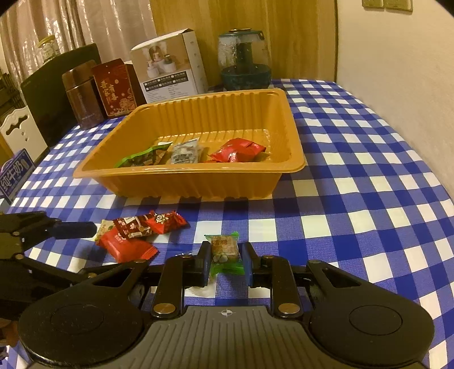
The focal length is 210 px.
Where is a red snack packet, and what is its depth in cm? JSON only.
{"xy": [125, 250], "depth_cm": 18.3}
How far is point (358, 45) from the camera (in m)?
0.340
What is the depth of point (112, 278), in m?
0.072
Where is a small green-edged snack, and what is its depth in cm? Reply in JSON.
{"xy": [150, 156], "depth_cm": 28.8}
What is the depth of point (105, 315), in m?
0.048
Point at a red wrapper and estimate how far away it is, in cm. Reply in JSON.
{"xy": [161, 223], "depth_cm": 20.3}
